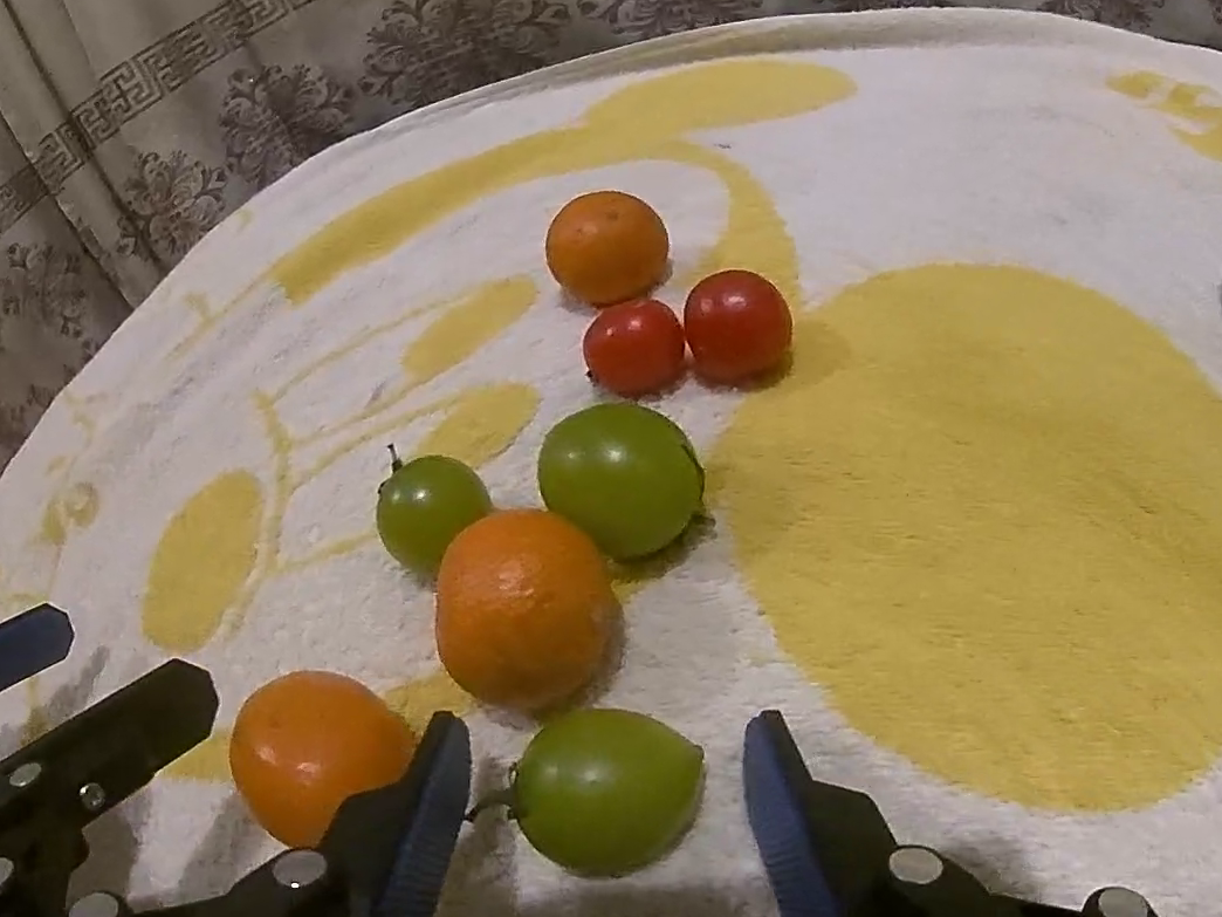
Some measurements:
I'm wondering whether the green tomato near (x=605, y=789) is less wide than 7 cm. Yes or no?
Yes.
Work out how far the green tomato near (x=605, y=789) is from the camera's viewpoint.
11.0 cm.
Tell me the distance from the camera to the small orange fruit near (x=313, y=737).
12.7 cm.
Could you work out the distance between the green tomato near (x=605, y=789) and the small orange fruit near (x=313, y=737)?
5.9 cm.
